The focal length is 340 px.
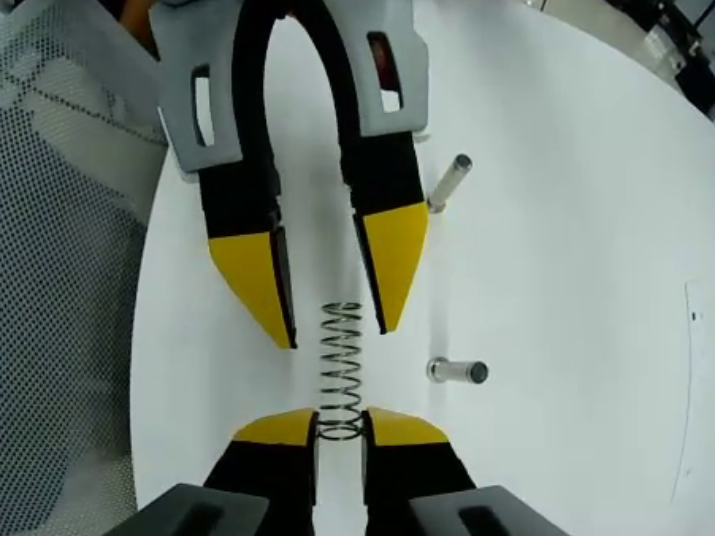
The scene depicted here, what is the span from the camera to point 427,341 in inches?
8.29

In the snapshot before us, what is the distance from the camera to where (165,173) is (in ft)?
0.72

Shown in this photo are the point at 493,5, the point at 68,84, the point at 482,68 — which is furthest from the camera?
the point at 493,5

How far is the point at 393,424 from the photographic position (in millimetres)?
96

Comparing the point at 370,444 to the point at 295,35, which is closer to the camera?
the point at 370,444

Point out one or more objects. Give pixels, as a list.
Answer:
- spring (340, 363)
- grey mesh chair (13, 287)

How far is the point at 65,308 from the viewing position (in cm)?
16.6

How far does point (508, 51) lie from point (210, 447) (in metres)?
0.48

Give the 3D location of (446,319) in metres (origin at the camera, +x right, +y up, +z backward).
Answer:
(0.059, -0.034, -0.216)

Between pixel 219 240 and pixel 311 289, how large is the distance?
0.381ft

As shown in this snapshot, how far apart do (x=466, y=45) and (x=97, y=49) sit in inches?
14.21

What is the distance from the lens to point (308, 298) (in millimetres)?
209

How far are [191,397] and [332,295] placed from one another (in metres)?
0.11

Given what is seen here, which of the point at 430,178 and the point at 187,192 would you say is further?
the point at 430,178

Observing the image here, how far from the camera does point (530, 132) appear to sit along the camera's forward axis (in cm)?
27.6

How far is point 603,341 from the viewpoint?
22.8 centimetres

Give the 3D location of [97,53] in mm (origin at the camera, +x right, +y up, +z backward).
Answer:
(-191, 165, -156)

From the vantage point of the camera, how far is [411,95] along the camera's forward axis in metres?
0.09
